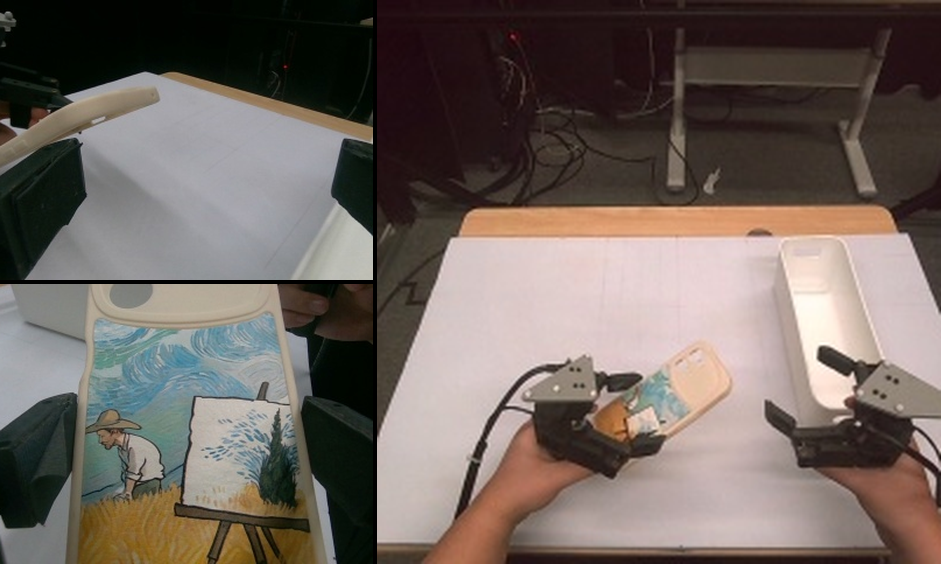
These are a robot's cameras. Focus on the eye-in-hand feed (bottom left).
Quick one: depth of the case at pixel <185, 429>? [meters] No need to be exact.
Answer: 0.09 meters.
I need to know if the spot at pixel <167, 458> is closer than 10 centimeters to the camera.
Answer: Yes.
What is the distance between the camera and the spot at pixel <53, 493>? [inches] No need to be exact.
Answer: 3 inches.
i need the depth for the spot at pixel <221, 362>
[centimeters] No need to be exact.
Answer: 9 centimeters.
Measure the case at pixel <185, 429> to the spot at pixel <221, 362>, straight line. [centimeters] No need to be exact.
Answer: 3 centimeters.
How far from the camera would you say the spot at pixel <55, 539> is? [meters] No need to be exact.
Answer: 0.15 meters.
